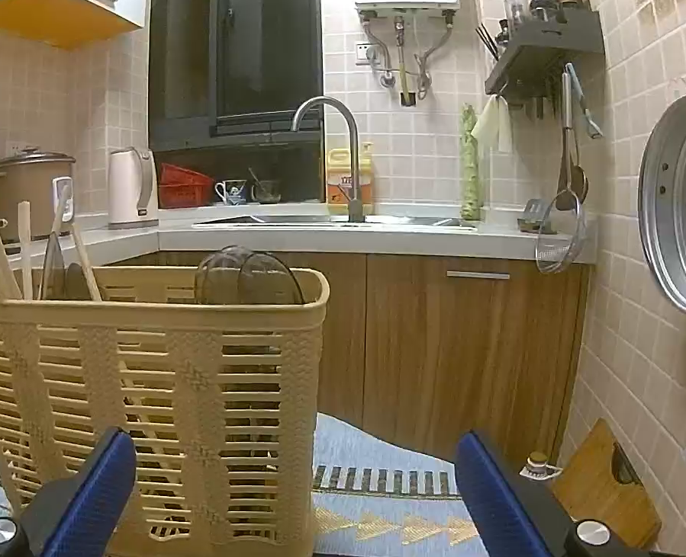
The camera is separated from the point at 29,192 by 1.031 metres.
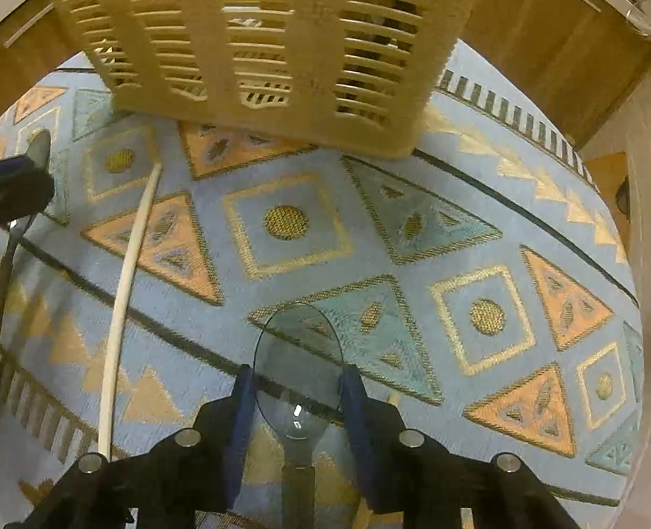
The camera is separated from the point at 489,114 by 0.189 metres.
